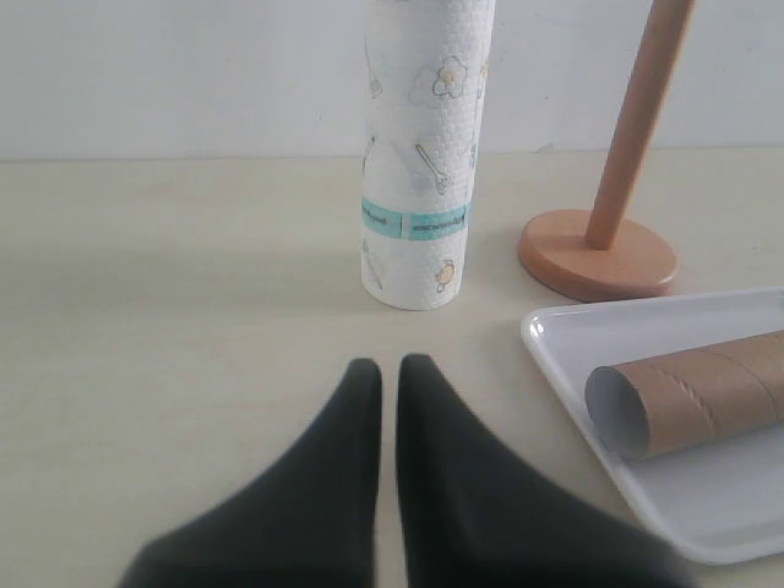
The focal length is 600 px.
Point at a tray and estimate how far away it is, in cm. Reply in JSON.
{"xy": [708, 499], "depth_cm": 31.8}
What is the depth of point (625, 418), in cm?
32.6
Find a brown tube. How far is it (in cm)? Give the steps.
Pixel: (659, 404)
Opposite edges: (681, 352), (700, 442)
Span in pixels = sqrt((700 - 681)^2 + (442 - 352)^2) = 92 px
Actual span: about 4.8 cm
Depth = focal length * actual span / span in pixels = 600 * 4.8 / 92 = 31.3 cm
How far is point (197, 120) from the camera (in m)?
0.63
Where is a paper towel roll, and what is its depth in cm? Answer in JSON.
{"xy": [425, 45], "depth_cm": 34.6}
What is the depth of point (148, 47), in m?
0.58
